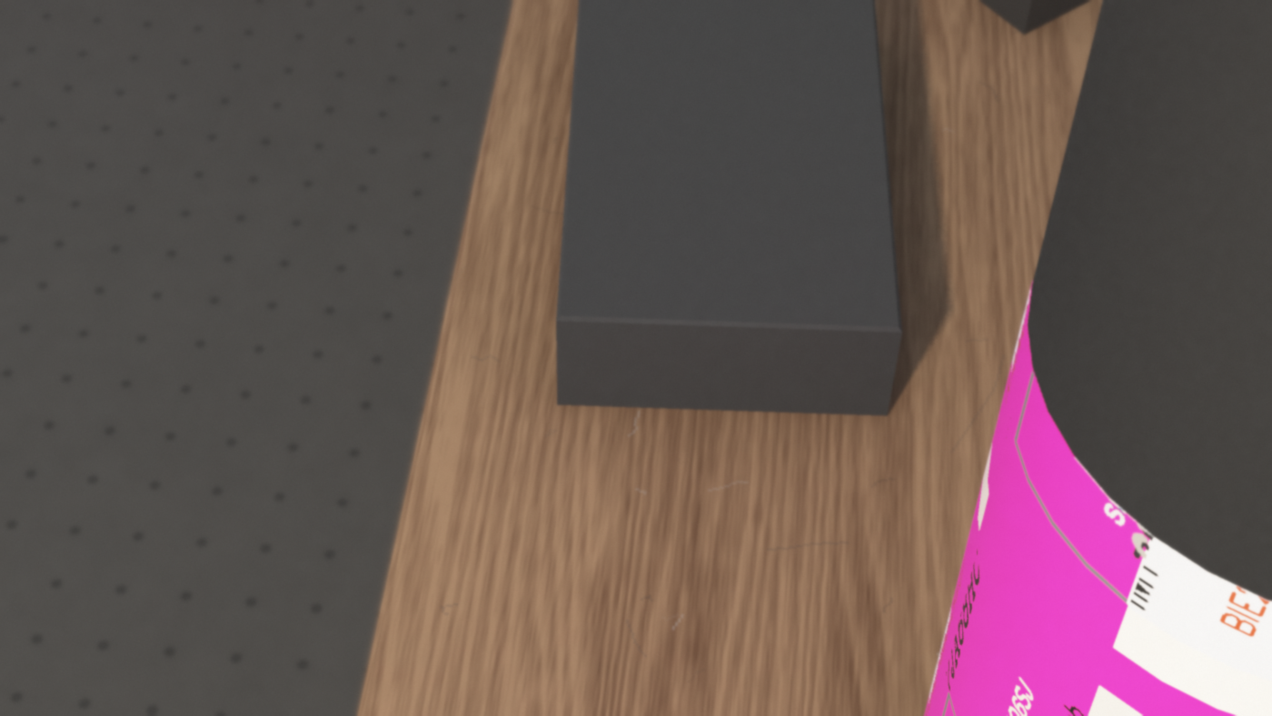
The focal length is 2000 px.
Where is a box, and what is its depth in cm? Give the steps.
Position in the image: (728, 210)
Edges: (564, 208), (891, 208)
Apparent span = 891 - 564 = 327 px
True span ~ 7.6 cm
Distance = focal length * true span / apparent span = 2000 * 7.6 / 327 = 46.5 cm
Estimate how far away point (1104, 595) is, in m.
0.265
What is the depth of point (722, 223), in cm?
46.0
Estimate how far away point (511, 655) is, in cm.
41.9
